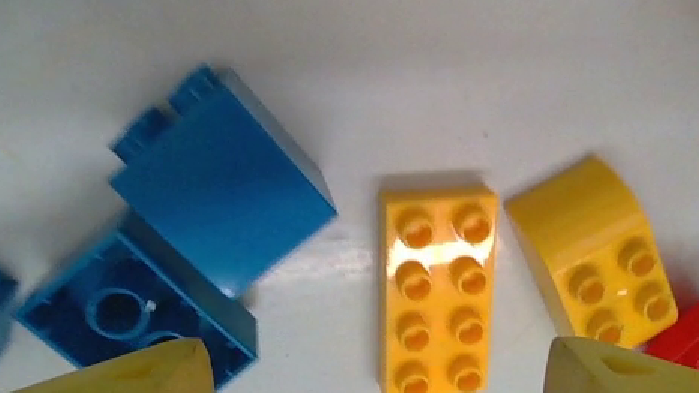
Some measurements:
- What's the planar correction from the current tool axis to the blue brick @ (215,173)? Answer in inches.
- Left by 1.3 in / up by 0.5 in
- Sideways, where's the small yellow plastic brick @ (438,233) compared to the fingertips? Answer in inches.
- Right by 0.7 in
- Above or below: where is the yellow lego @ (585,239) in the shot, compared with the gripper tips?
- Above
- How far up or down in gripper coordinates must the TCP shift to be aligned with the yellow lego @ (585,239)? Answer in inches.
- Down by 0.8 in
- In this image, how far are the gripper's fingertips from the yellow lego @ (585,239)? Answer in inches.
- 3.6 in
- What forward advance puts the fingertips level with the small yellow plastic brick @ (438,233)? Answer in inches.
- 2.6 in
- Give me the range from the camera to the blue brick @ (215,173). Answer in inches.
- 4.9 in
